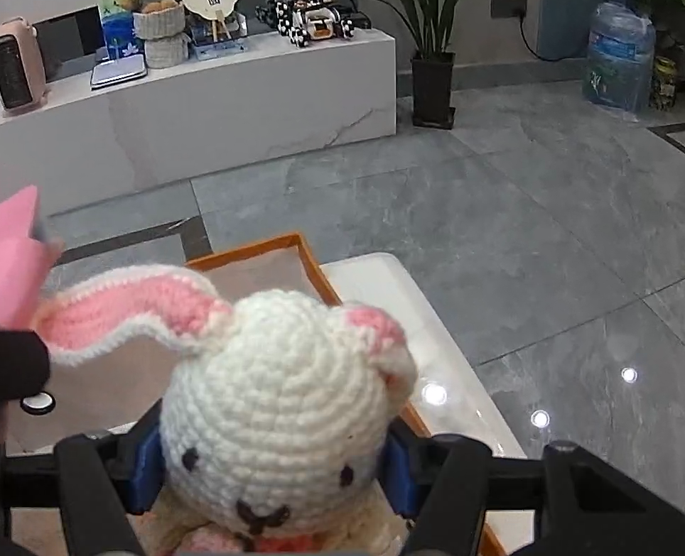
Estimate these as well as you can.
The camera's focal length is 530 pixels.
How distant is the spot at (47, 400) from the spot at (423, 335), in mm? Measured in 3D, the distance from the spot at (423, 335) to the spot at (47, 400) is 262 millimeters.
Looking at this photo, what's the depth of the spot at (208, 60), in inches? In this image, the depth of the spot at (208, 60) is roughly 50.6 inches.
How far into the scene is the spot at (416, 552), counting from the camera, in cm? The spot at (416, 552) lies at roughly 6.1 centimeters from the camera.
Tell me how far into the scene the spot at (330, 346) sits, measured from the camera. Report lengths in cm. In this image, the depth of the spot at (330, 346) is roughly 10.5 centimeters.
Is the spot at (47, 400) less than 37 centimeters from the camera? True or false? True.
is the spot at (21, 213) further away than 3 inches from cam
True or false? True.
